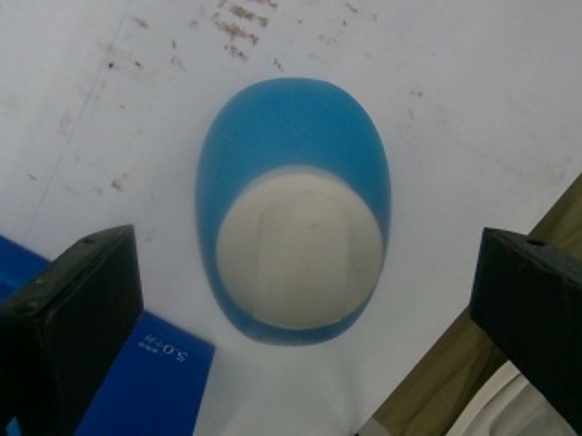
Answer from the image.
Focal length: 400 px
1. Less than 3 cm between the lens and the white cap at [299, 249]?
No
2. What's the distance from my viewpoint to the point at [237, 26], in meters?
Somewhere near 0.237 m.
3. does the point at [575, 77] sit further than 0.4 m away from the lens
No
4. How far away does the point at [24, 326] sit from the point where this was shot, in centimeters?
The camera is 5.8 cm from the point at [24, 326].
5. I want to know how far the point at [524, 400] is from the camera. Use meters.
About 0.393 m.
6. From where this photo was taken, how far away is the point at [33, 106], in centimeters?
24.3 cm from the camera.
